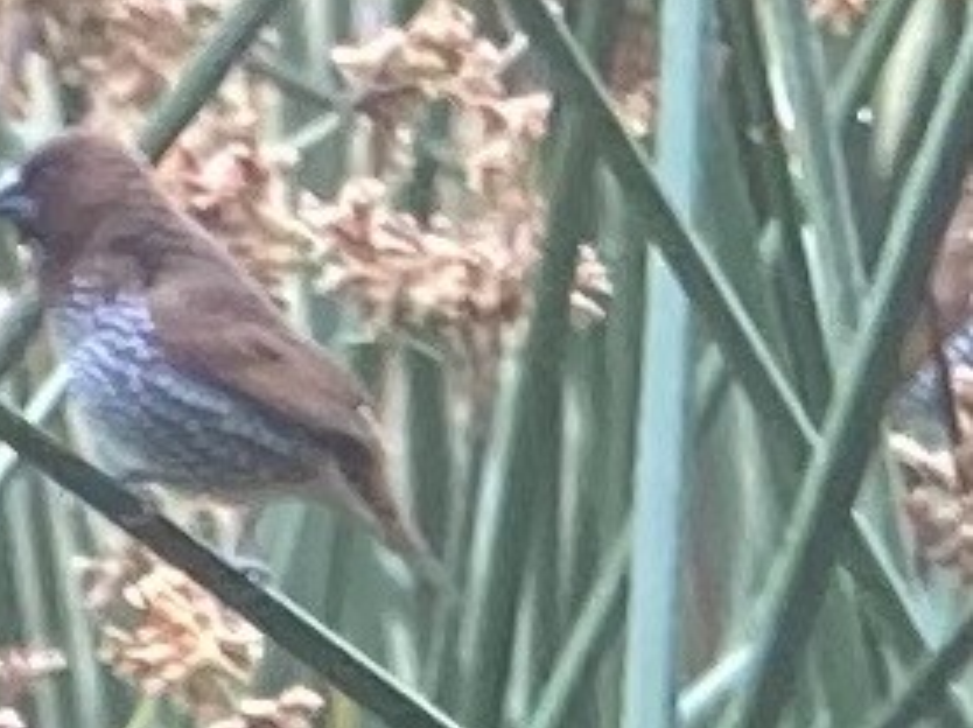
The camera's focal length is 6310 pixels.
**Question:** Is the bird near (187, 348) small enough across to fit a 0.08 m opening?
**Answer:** yes

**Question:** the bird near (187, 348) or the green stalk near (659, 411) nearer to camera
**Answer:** green stalk

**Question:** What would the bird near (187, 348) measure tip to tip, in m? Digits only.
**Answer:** 0.12

